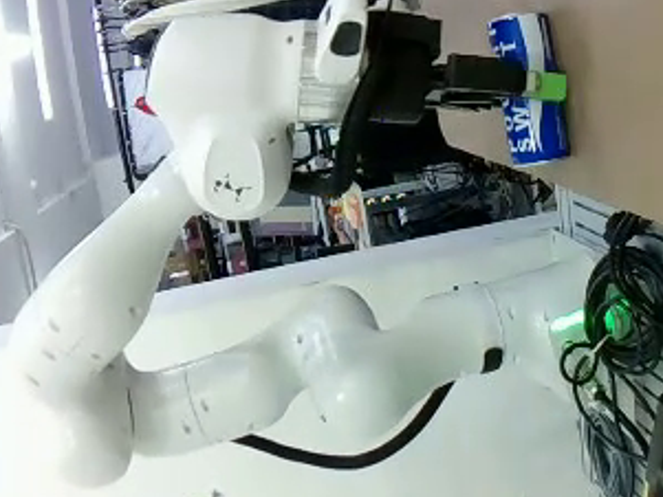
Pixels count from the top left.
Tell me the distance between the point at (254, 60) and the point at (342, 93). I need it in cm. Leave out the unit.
7.5

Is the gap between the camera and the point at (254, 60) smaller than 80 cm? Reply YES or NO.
YES

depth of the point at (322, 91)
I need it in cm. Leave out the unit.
62.2

